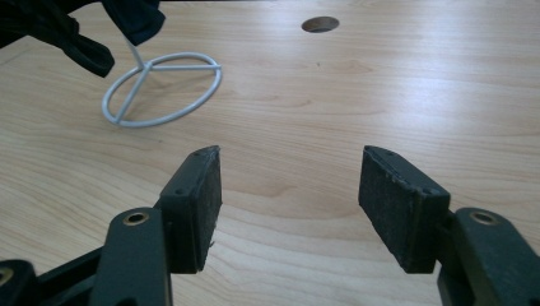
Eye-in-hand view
**Could you work out the distance between the spot at pixel x=116, y=149 and the spot at pixel x=163, y=112 in centimeters? Leave out the unit.**
5.8

**Distance from camera to the spot at pixel x=372, y=33: does it exceed 60 cm? (yes/no)**
no

**distance from the spot at pixel x=134, y=230 to the spot at pixel x=347, y=66 in centimeters? Leave out the unit.**
27.3

**How far back from the lens is the spot at pixel x=116, y=149 in centimeters? Leave out the unit.**
25.5

**Quick one: depth of the spot at pixel x=347, y=66 in centimeters? Leave out the unit.**
28.8

**Depth reading at the spot at pixel x=511, y=156 in centimeters? Leave out the unit.**
18.8

**Distance of the spot at pixel x=163, y=112 from the lens in centimeters? Leave out the unit.**
28.4

